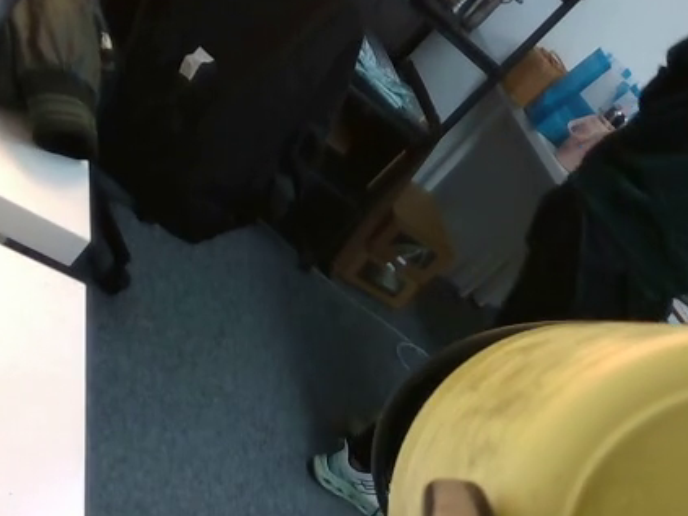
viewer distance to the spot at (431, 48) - 3.47m
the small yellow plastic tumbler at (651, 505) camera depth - 0.10m
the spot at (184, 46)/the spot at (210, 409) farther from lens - the spot at (210, 409)
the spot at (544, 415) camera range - 0.11m
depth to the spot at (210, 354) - 2.45m
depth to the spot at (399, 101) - 3.05m
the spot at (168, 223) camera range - 2.11m
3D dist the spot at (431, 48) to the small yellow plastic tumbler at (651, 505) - 3.46m
